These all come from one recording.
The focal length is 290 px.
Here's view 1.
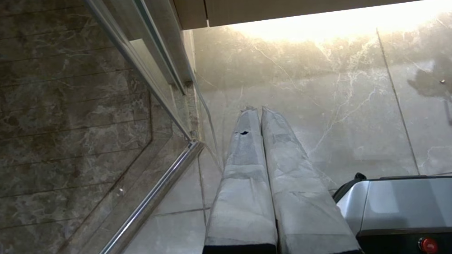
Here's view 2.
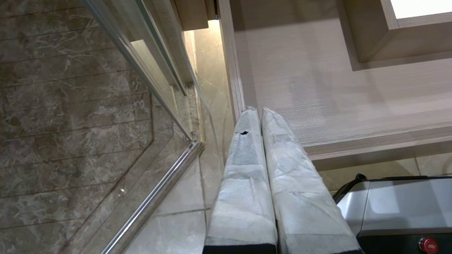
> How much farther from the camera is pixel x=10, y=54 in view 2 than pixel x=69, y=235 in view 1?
17 cm
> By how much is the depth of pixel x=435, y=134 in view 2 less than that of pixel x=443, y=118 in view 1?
48 cm
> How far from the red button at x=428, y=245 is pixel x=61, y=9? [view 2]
113 cm
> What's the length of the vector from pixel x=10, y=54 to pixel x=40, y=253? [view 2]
59 cm
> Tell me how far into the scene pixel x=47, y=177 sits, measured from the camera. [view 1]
77 cm
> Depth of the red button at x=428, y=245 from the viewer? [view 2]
50 cm
